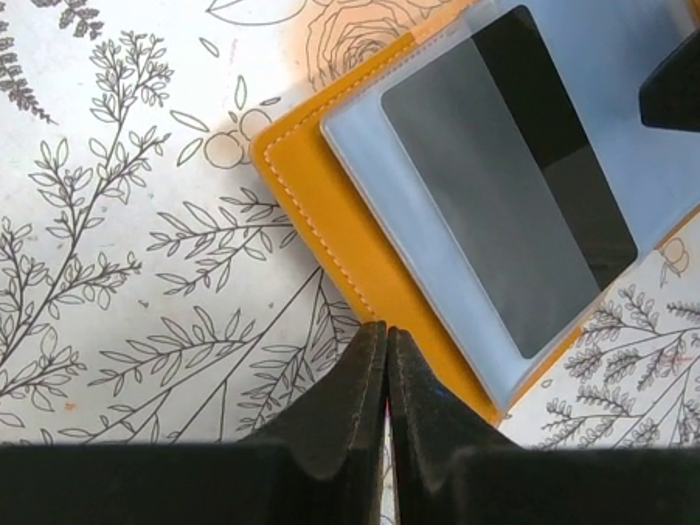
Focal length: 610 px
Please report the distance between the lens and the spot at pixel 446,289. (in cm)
15.8 cm.
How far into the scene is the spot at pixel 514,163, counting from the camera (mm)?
165 mm.
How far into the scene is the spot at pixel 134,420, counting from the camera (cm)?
15.7 cm.
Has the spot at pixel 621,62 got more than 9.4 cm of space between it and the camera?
Yes.
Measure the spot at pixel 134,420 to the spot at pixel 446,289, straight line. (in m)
0.086 m.
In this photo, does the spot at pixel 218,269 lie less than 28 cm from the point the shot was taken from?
Yes.
